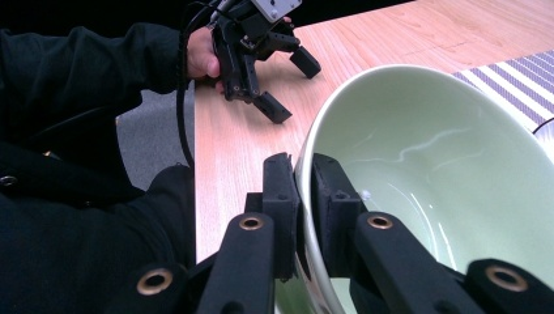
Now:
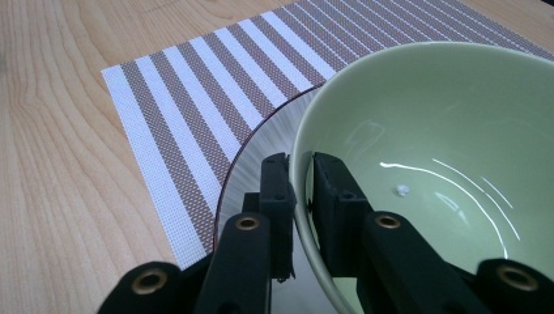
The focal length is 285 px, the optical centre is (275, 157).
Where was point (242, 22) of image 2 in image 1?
[480, 67]
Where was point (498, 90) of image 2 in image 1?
out of view
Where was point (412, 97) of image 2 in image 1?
out of view
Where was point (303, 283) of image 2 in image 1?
out of view
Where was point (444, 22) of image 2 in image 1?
out of view
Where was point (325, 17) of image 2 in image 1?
out of view
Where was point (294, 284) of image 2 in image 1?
out of view
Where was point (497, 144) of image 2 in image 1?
out of view
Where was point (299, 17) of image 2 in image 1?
[530, 67]
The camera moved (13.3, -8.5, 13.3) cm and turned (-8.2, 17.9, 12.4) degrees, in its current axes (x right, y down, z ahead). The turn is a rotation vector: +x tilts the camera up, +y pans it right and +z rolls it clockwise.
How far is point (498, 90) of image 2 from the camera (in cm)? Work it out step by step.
In image 1: out of view, so can't triangulate
Estimated depth: about 11.8 cm
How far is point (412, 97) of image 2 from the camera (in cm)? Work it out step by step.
In image 1: out of view, so can't triangulate
Estimated depth: about 13.7 cm
